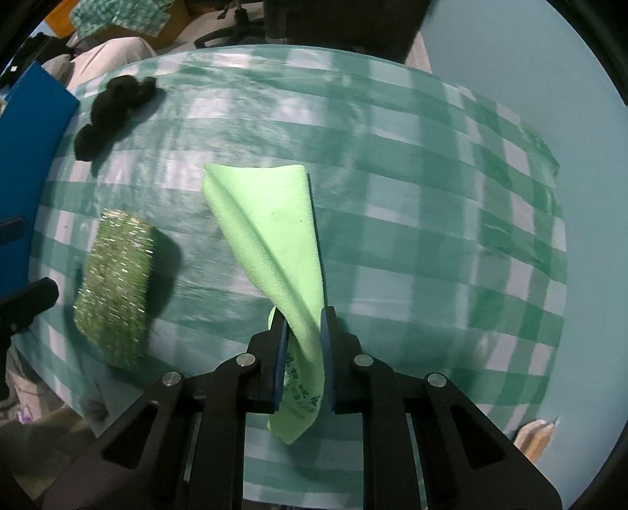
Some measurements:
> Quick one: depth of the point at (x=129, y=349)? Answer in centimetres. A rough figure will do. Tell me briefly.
Looks like 14 cm.
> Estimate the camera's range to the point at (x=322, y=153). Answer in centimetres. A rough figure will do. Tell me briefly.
16 cm from the camera.
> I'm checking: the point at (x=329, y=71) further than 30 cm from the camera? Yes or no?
no
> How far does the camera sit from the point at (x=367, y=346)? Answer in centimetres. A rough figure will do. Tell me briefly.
It's roughly 14 cm from the lens.
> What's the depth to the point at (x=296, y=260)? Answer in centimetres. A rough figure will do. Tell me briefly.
The point at (x=296, y=260) sits about 14 cm away.
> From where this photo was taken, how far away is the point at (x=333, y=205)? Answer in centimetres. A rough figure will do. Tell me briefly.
Around 15 cm.
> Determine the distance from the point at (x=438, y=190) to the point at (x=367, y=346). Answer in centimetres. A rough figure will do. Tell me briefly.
My estimate is 12 cm.
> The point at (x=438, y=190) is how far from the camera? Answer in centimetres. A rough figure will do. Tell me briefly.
Roughly 15 cm from the viewpoint.
